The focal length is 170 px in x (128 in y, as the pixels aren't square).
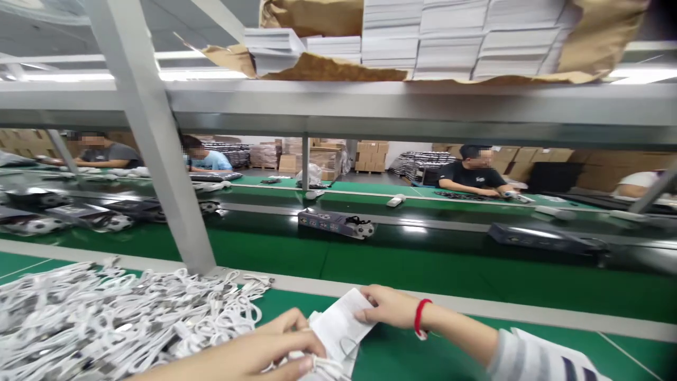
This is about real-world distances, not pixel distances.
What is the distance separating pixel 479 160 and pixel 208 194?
2.110m

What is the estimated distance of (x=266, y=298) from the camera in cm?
34.8

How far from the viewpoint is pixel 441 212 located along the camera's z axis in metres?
1.592

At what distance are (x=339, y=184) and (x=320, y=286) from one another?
42.78 inches

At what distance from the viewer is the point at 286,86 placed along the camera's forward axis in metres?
0.241

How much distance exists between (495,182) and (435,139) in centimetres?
92.2

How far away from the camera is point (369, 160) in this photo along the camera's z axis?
5440 mm

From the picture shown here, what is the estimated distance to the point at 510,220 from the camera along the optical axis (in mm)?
1170

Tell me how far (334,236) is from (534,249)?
2.449 feet

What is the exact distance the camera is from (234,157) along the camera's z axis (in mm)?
5894

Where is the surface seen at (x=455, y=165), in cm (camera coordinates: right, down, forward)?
(109.6, -31.0, 155.3)

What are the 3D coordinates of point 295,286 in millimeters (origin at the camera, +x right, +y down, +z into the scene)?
(-93, 282, 370)

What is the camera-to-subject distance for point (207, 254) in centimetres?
39.5

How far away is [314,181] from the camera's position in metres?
1.211

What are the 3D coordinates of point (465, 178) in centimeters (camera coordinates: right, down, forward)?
(112.7, -14.5, 147.2)

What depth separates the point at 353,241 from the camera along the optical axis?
1.873ft
